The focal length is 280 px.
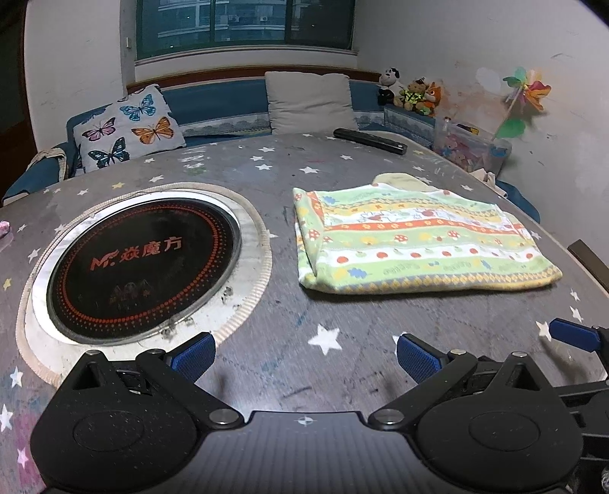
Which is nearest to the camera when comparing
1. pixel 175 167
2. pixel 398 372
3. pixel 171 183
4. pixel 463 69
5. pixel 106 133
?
pixel 398 372

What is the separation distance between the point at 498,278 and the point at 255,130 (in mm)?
1818

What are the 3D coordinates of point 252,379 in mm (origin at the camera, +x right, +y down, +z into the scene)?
(-36, 75, 175)

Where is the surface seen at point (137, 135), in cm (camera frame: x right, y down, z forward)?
(-92.8, -72.2, 122.5)

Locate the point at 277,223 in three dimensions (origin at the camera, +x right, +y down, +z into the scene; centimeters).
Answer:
(-3.3, -4.8, 31.0)

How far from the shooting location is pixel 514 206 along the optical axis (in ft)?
1.359

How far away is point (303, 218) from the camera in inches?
10.91

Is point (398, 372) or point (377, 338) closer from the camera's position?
point (398, 372)

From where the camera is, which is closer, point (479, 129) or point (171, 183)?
point (171, 183)

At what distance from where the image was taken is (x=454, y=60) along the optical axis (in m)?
1.313

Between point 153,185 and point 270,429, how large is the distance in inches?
16.98

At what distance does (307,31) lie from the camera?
6.670 ft

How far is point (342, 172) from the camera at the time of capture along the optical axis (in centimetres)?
43.2

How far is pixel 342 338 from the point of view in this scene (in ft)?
0.668

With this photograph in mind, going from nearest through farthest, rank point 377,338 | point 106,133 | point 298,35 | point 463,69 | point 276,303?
point 377,338
point 276,303
point 106,133
point 463,69
point 298,35

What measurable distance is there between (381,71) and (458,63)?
88.4 cm

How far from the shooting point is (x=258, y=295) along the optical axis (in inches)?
9.09

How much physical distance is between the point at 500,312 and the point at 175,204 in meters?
0.405

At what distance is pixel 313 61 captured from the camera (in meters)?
2.139

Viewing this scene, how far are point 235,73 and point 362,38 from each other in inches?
54.57

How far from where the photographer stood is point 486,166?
1227 mm

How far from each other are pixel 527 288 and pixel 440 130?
1.511 m

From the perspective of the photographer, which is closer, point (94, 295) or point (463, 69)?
point (94, 295)
